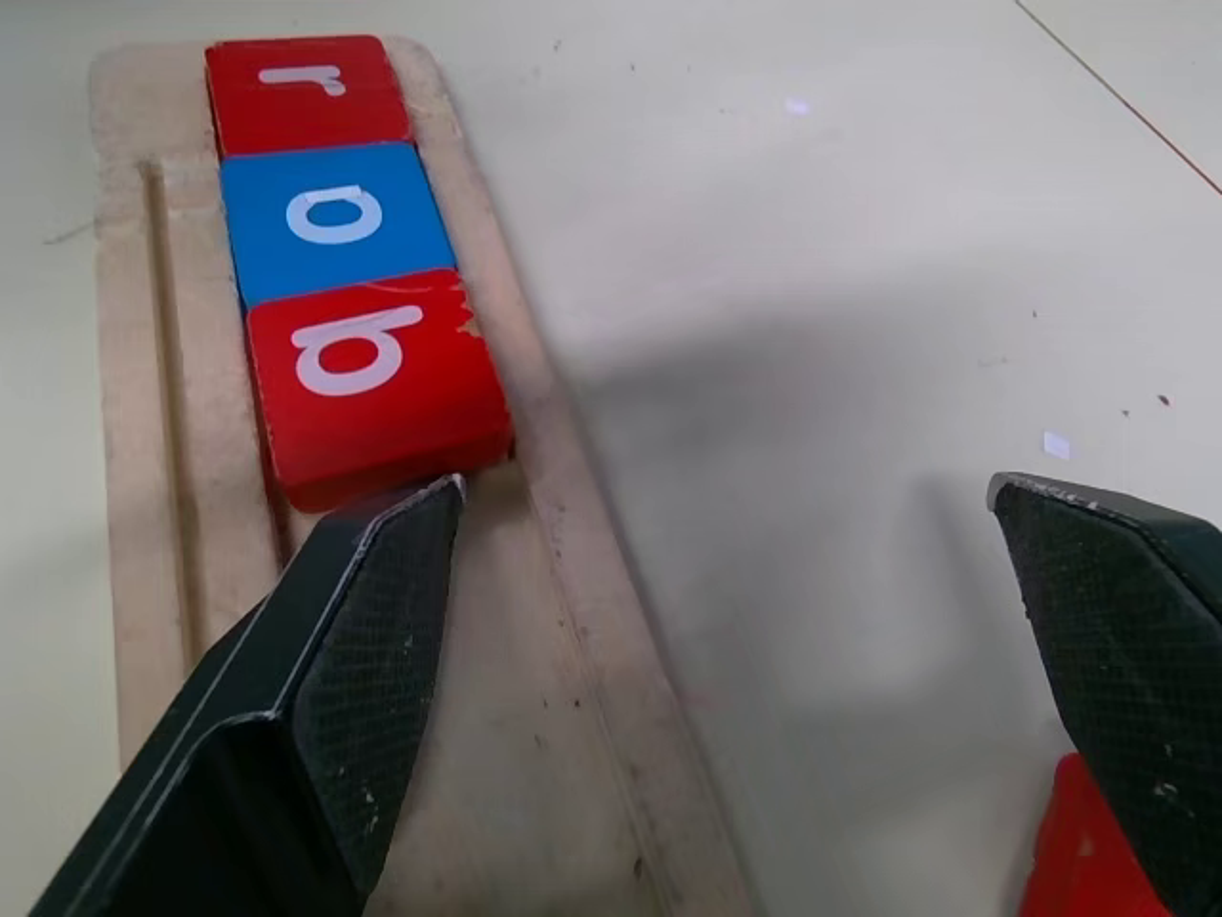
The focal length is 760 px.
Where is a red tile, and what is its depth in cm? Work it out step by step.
Position in the image: (379, 390)
Edge pixels: (263, 414), (489, 357)
Size in the image = sqrt((489 - 263)^2 + (414 - 357)^2) = 233 px
True size: about 3.1 cm
Depth = focal length * true size / size in the image = 760 * 3.1 / 233 = 10.1 cm
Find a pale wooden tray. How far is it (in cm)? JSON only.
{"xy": [562, 797], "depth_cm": 9.0}
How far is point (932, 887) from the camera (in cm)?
9.2
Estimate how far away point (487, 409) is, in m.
0.10
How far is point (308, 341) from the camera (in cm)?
10.5
